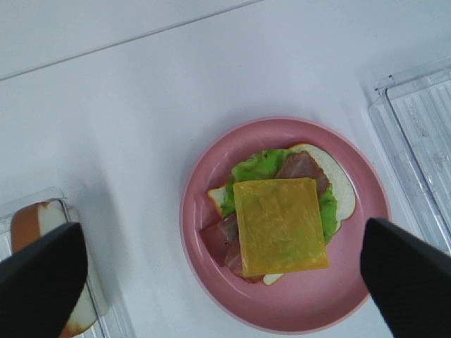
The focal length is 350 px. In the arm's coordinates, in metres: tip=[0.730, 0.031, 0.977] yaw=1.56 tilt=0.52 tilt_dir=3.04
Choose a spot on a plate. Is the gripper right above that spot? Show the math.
Plate: pixel (306, 302)
Spot straight below the gripper: (205, 220)
Gap right in the image ~ 0.104 m
Gap up in the image ~ -0.079 m
Image right, in the arm's axes = (cos(yaw), sin(yaw)) = (cos(1.56), sin(1.56)) = (0.011, 1.000)
Image up, in the arm's axes = (-sin(yaw), cos(yaw)) = (-1.000, 0.011)
Move = gap right * image right + gap up * image up = 0.104 * (0.011, 1.000) + (-0.079) * (-1.000, 0.011) = (0.080, 0.103) m
Target = tip + move = (0.730, 0.031) + (0.080, 0.103) = (0.810, 0.134) m
Length of the move = sqrt(0.080**2 + 0.103**2) = 0.130 m
Lined up (within 0.02 m)? 0.130 >= 0.02, so no
